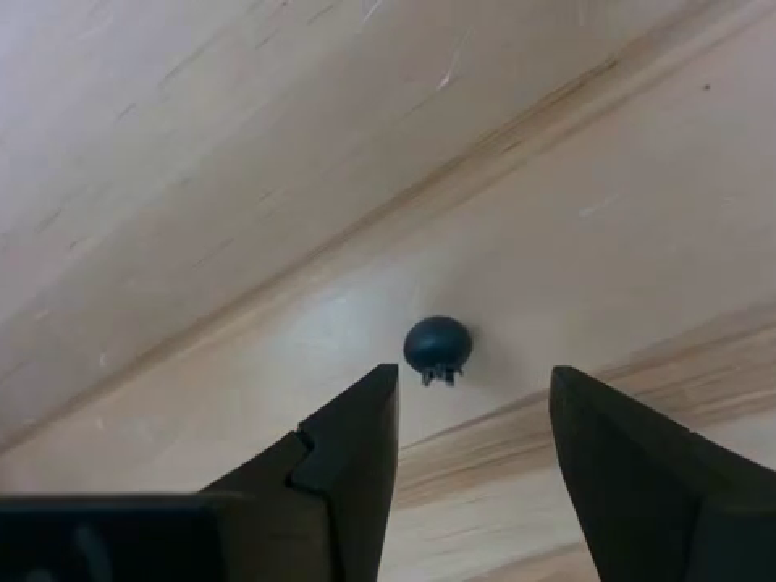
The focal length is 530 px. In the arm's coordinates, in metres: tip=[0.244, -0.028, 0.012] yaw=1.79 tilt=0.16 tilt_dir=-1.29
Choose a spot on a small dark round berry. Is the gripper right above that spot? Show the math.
Small dark round berry: pixel (437, 343)
Where the gripper would land: (487, 314)
Gap right in the picture ≈ -0.011 m
Gap up in the picture ≈ 0.003 m
Picture right, in the arm's axes = (cos(yaw), sin(yaw)) = (cos(1.79), sin(1.79)) = (-0.217, 0.976)
Picture up, in the arm's axes = (-sin(yaw), cos(yaw)) = (-0.976, -0.217)
Move = gap right · picture right + gap up · picture up = -0.011 · (-0.217, 0.976) + 0.003 · (-0.976, -0.217) = (-0.001, -0.011) m
New position = tip + move = (0.244, -0.028) + (-0.001, -0.011) = (0.243, -0.039) m
Distance to move = √((-0.001)² + (-0.011)²) = 0.011 m
Lined up (within 0.02 m)? 0.011 < 0.02, so yes
